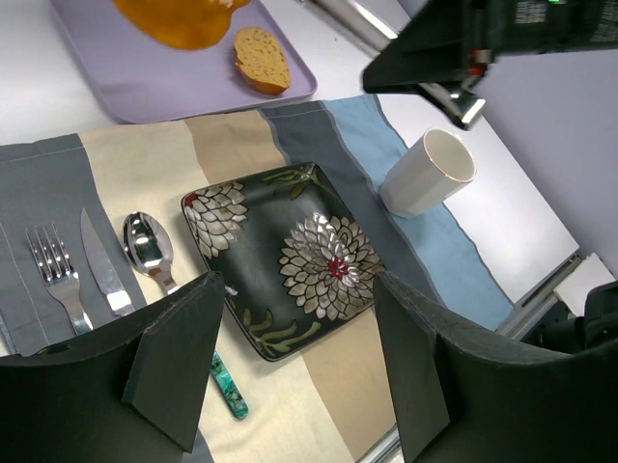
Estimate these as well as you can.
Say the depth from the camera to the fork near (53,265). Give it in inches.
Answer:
12.5 in
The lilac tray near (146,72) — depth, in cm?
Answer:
45.5 cm
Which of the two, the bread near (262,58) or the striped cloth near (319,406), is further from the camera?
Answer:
the bread
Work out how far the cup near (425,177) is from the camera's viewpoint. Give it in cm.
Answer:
45.5 cm
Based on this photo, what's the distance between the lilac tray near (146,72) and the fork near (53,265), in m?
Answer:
0.264 m
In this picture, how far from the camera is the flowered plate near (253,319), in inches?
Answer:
14.3 in
